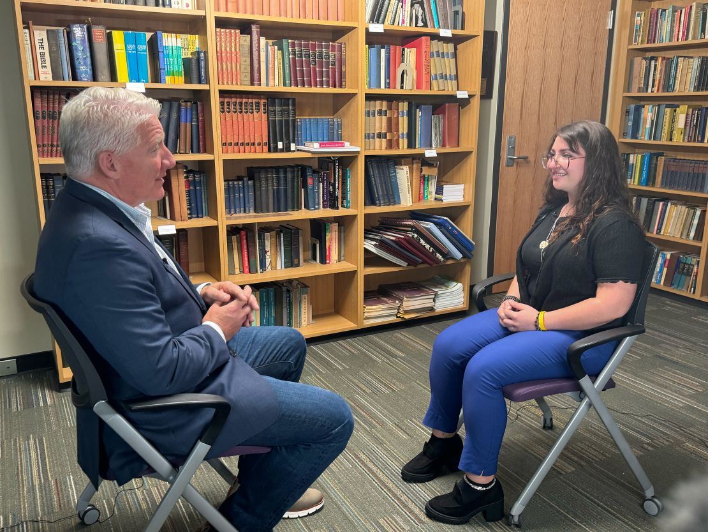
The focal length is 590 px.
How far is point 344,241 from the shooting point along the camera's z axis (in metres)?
3.52

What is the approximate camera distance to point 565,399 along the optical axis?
2773 millimetres

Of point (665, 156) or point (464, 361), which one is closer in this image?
point (464, 361)

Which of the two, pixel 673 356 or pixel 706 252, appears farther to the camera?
pixel 706 252

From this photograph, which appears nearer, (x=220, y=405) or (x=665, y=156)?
(x=220, y=405)

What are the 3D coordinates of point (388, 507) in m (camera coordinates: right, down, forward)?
(0.12, 0.81, 1.99)

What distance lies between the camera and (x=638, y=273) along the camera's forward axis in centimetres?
186

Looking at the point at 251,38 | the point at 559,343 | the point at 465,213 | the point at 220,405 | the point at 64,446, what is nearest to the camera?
the point at 220,405

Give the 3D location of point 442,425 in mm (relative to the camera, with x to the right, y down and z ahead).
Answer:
(313, 559, 2088)

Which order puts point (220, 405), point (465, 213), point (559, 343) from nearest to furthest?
point (220, 405)
point (559, 343)
point (465, 213)

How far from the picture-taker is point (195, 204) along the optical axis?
9.98ft

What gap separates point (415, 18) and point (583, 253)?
206cm

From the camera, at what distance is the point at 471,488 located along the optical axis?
188cm

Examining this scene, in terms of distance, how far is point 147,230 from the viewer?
63.9 inches

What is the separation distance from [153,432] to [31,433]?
4.36ft

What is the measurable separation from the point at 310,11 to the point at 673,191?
284cm

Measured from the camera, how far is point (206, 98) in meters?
2.92

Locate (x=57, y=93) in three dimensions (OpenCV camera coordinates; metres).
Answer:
(-1.30, -0.75, 2.60)

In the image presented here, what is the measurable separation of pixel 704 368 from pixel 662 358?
0.66 feet

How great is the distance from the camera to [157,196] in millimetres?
1534

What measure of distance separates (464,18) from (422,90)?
53 cm

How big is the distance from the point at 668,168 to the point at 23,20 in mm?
4092

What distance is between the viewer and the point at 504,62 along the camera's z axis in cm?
396
